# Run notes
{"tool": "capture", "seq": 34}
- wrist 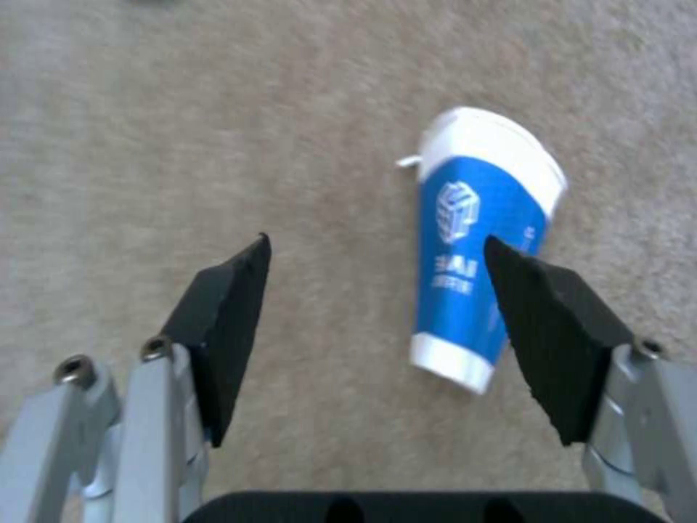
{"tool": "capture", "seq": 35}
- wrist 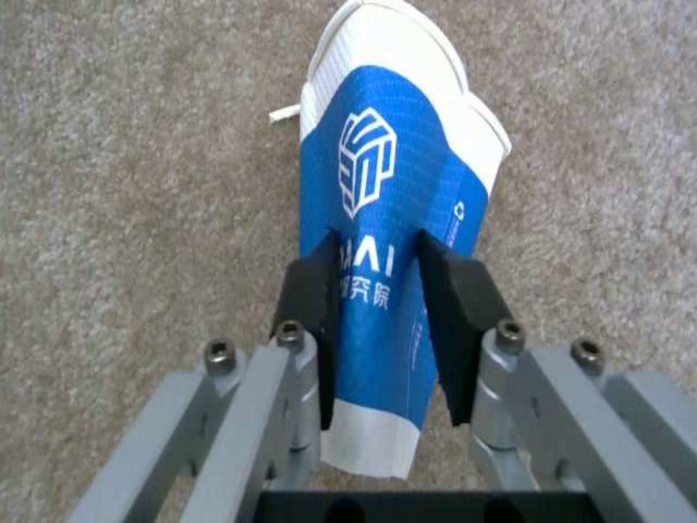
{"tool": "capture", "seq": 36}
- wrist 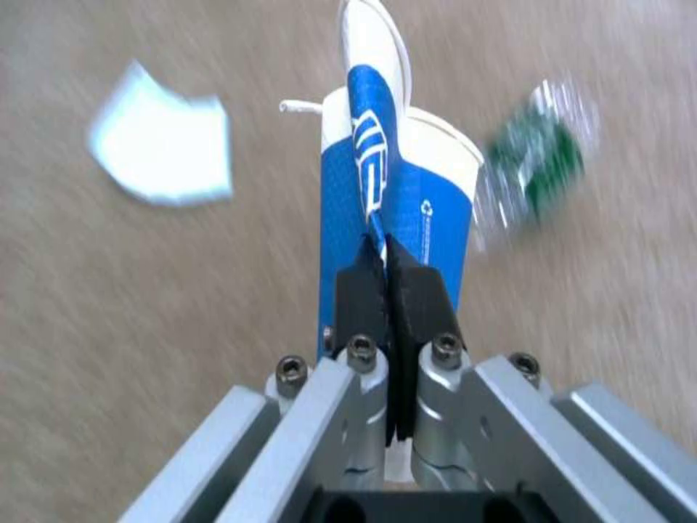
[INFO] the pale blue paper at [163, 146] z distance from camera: 35.8 centimetres
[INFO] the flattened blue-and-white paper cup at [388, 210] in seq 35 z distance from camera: 12.4 centimetres
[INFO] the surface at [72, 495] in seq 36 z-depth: 24.6 centimetres
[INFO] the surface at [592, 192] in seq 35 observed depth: 17.2 centimetres
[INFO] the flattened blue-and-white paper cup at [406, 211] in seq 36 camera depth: 15.1 centimetres
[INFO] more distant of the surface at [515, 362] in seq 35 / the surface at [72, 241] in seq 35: the surface at [72, 241] in seq 35
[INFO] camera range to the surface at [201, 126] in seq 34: 30.0 centimetres
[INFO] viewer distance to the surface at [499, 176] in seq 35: 17.1 centimetres
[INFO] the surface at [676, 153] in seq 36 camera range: 32.5 centimetres
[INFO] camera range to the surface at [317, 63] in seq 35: 14.6 centimetres
